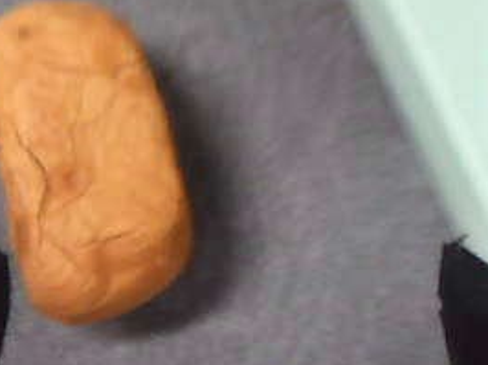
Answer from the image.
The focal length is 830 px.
[request] Planning a pinch grasp on the potato: how wide is it?
[reply] ~44 mm
[request] Give me a length estimate for the potato.
[reply] ~87 mm
[request] Compute the depth of the potato in camera coordinates.
[reply] ~215 mm
